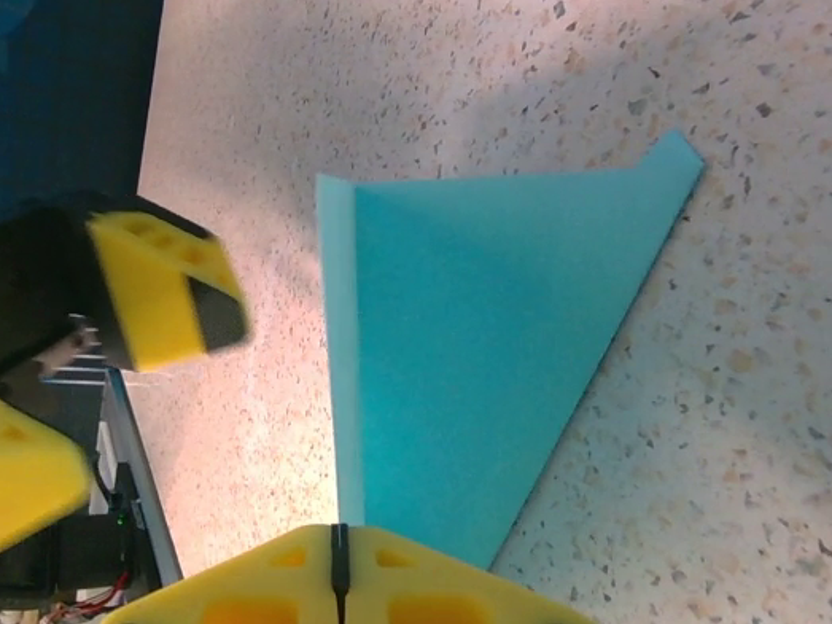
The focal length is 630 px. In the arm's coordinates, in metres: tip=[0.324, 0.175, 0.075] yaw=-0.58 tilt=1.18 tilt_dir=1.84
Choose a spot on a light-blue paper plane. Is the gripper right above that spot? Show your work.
Light-blue paper plane: pixel (481, 293)
Where the gripper would land: (644, 528)
Error right in the picture ≈ -0.022 m
Error up in the picture ≈ 0.051 m
Picture right, in the arm's axes = (cos(yaw), sin(yaw)) = (cos(-0.58), sin(-0.58)) = (0.836, -0.548)
Picture up, in the arm's axes = (-sin(yaw), cos(yaw)) = (0.548, 0.836)
Move = error right × picture right + error up × picture up = -0.022 × (0.836, -0.548) + 0.051 × (0.548, 0.836) = (0.010, 0.055) m
Goal = tip + move = (0.324, 0.175) + (0.010, 0.055) = (0.334, 0.230) m
Length of the move = √(0.010² + 0.055²) = 0.056 m
Lined up (within 0.02 m)? 0.056 ≥ 0.02, so no
